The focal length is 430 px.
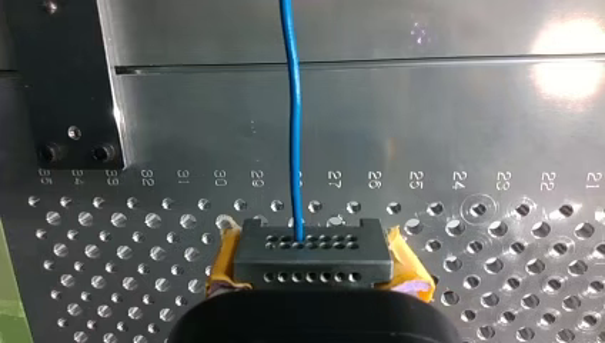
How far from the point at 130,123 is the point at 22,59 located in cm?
6.1

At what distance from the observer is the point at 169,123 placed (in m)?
0.219

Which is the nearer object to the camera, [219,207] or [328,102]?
[328,102]

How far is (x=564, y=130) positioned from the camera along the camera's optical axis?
19.5 cm

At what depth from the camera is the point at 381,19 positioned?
0.191m

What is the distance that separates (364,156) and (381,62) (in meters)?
0.045

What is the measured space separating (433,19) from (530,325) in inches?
6.44

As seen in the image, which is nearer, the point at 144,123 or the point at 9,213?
the point at 144,123

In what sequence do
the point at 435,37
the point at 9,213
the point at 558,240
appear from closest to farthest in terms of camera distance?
the point at 435,37
the point at 558,240
the point at 9,213

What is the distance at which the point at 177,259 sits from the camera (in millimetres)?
244

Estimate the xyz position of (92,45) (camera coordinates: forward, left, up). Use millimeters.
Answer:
(208, 102, 67)

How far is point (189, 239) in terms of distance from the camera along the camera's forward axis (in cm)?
23.9

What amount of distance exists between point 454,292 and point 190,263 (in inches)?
5.71

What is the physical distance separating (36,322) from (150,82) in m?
0.176

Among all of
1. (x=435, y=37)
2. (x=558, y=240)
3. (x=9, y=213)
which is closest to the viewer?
(x=435, y=37)

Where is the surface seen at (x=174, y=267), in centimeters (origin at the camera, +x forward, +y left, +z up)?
(24.7, 7.4, -4.8)

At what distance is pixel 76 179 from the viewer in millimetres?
237

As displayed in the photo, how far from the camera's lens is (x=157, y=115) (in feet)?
0.718

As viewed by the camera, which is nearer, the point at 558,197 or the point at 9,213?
the point at 558,197

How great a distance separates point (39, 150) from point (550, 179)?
255mm

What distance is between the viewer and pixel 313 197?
221 mm

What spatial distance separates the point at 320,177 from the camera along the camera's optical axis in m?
0.218

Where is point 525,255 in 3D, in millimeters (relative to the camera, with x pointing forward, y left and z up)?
(216, -111, -36)
